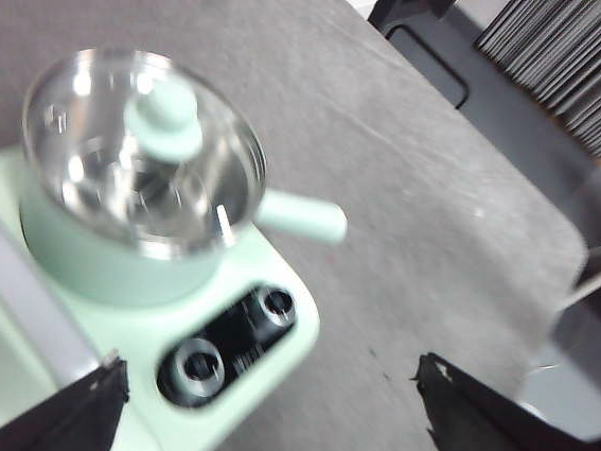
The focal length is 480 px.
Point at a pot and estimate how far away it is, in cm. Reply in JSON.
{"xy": [149, 149], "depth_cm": 29.1}
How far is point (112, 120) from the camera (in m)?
0.31
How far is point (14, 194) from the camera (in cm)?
34.7
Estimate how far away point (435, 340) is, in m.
0.54
